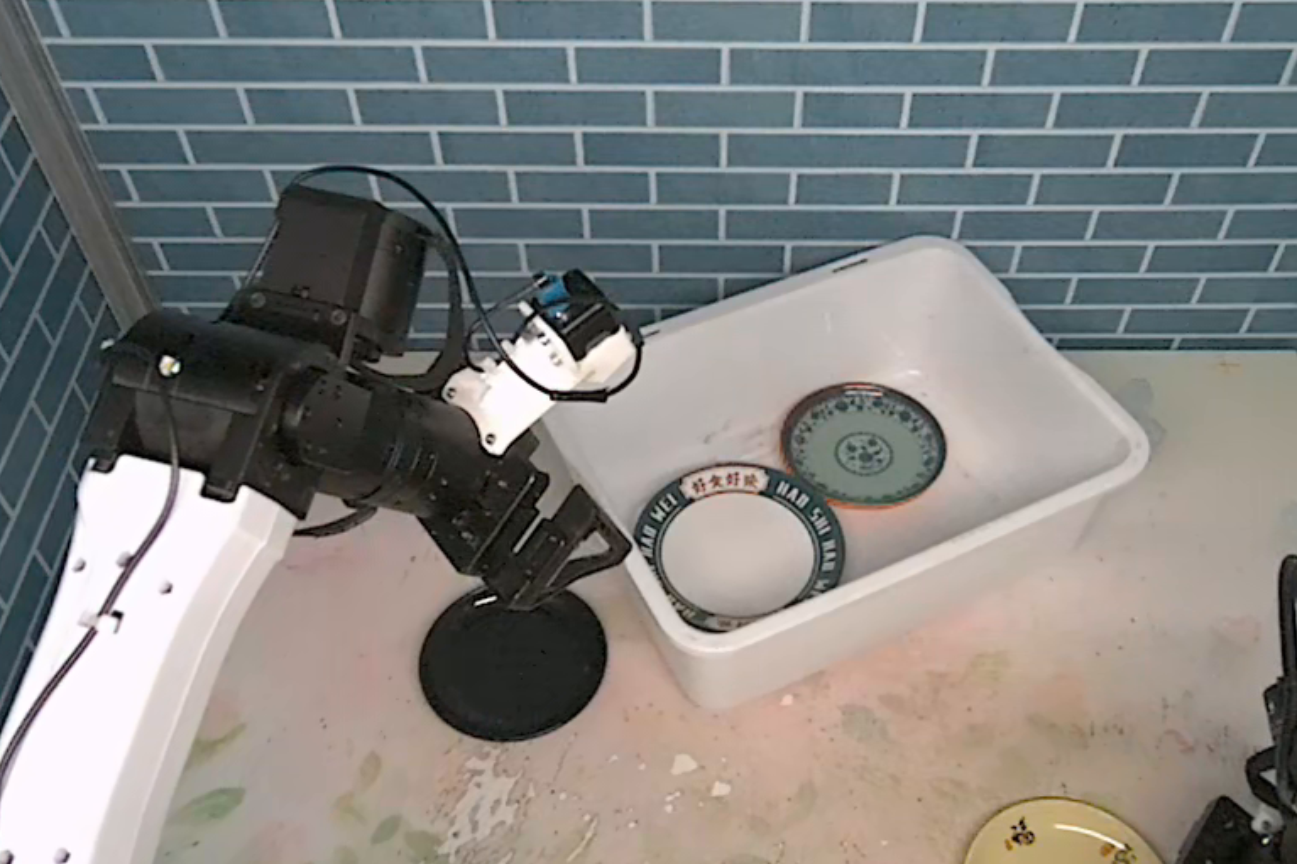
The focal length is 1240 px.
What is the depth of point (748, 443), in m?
1.160
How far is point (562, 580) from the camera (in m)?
0.611
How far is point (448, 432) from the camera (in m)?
0.588
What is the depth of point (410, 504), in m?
0.582
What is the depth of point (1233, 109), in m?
1.060
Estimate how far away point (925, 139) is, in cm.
107.4
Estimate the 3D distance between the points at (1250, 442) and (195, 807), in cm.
98.3
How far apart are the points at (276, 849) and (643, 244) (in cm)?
61.1
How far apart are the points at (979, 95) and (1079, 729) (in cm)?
52.7
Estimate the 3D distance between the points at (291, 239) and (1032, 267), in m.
0.830
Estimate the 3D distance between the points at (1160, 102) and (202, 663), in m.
0.909
